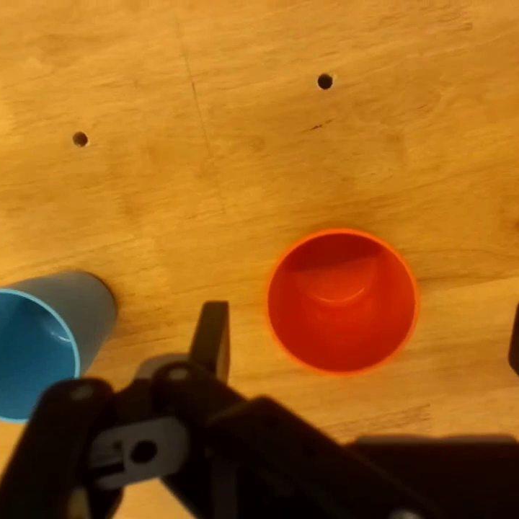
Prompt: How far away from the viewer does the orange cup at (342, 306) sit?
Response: 34.9 centimetres

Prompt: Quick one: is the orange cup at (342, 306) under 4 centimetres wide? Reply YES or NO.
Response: NO

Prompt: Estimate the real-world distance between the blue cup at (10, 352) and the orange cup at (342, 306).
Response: 21.5 centimetres

